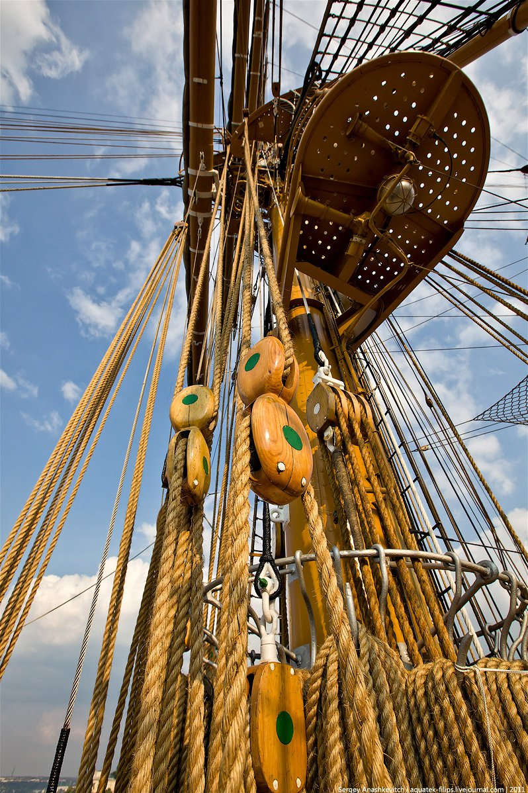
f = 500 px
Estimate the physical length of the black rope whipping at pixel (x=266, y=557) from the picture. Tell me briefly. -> Around 27 centimeters, longest side.
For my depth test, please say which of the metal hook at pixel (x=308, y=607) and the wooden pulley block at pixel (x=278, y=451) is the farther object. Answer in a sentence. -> The metal hook is more distant.
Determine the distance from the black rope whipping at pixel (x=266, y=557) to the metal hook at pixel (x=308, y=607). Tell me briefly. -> Close to 28 centimeters.
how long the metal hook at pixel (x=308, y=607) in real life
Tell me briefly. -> 35 centimeters end to end.
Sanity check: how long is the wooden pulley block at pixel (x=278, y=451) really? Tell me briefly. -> 27 centimeters or so.
